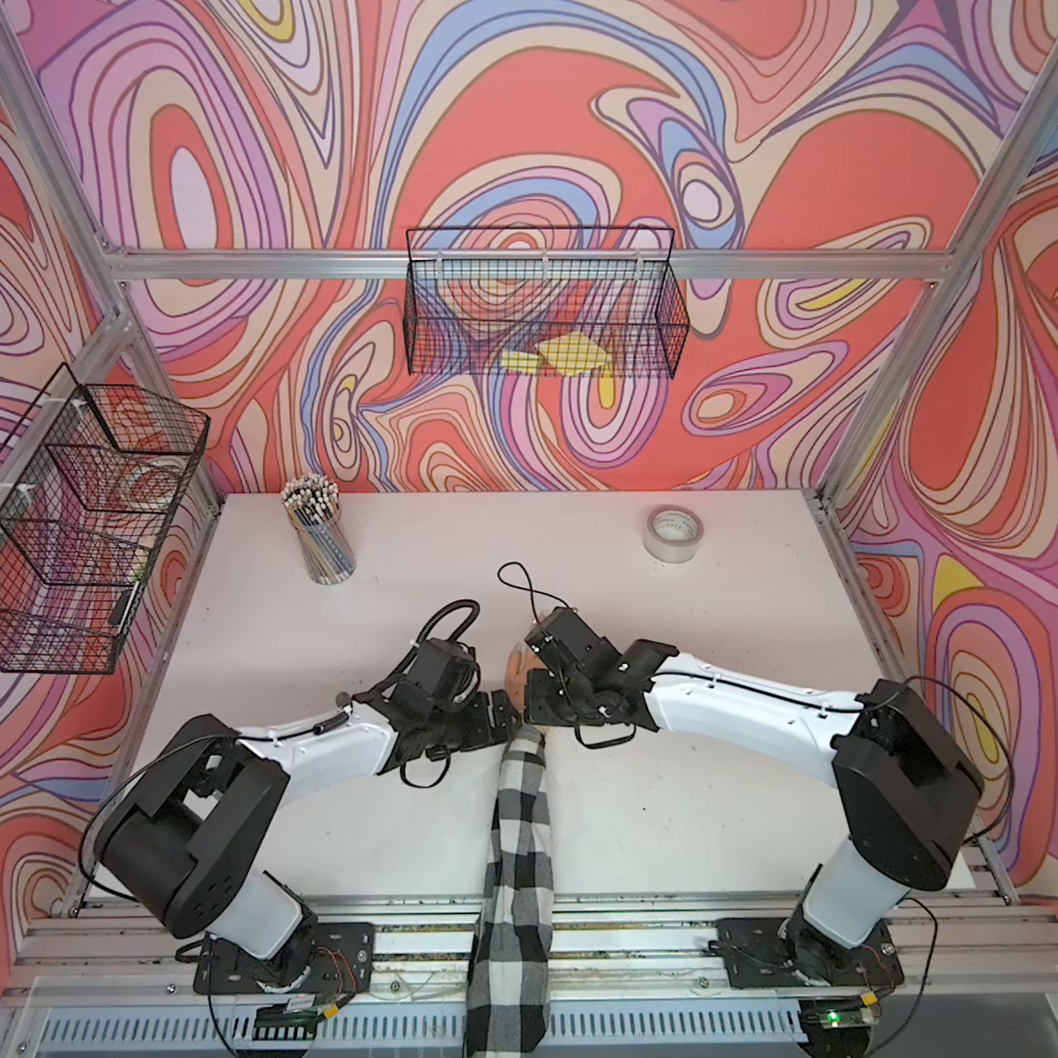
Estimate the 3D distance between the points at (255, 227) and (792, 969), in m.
1.15
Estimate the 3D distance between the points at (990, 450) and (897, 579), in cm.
27.2
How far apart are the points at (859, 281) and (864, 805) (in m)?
0.83
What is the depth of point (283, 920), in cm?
62.5
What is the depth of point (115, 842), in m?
0.46
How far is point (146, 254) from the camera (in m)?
0.90
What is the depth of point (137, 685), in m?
1.02
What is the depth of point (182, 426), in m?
0.88
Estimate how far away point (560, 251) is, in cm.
90.7
